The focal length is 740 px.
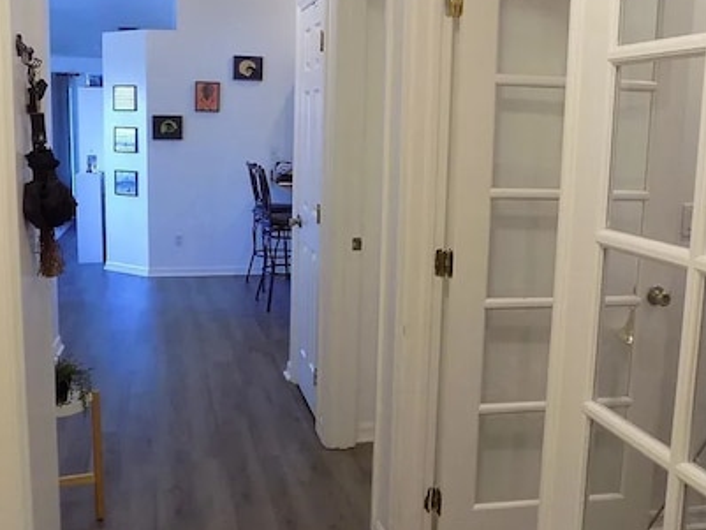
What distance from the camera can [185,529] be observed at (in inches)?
108

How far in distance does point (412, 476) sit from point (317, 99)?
1878 mm

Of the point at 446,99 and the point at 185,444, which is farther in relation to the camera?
the point at 185,444

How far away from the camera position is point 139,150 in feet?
22.6

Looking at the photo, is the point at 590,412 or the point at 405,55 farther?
the point at 405,55

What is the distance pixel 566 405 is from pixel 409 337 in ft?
2.67

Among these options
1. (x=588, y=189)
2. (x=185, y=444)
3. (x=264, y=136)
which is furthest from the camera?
(x=264, y=136)

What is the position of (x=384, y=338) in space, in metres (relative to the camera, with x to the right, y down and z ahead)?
(0.11, 0.25, 2.53)

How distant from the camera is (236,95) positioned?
6.78 meters

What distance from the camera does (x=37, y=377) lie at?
1.94 m

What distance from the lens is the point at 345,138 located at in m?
3.29

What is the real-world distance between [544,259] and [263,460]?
5.35 ft

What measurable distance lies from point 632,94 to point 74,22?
31.7 feet

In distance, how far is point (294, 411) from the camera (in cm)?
387

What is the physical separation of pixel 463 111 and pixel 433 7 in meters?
0.32

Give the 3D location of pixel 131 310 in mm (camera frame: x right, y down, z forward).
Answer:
(-1722, 352, 5704)

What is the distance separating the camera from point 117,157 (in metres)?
7.07

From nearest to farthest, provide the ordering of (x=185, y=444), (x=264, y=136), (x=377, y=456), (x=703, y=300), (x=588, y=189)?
(x=703, y=300)
(x=588, y=189)
(x=377, y=456)
(x=185, y=444)
(x=264, y=136)

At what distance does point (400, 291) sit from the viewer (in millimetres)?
2347

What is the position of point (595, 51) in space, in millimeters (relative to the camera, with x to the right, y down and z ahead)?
(462, -407, 1409)

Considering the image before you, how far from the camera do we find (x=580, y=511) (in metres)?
1.57

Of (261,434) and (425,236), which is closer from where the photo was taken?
(425,236)

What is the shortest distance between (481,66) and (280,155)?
4.95 meters
